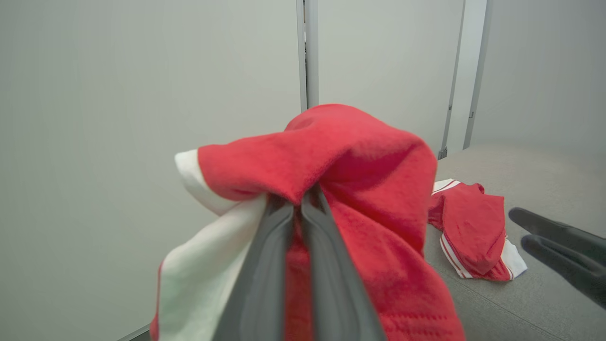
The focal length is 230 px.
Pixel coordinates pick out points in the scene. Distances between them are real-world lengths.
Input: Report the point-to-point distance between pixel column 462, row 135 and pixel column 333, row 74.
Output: 89 cm.
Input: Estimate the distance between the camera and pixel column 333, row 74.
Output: 79 cm.
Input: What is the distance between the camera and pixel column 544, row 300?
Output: 33 cm.
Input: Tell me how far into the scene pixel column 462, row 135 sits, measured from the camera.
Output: 124 cm.
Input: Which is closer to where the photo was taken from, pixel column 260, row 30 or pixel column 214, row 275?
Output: Pixel column 214, row 275.
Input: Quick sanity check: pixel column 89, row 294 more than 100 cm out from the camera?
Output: No.
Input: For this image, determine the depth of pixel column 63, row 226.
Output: 47 cm.
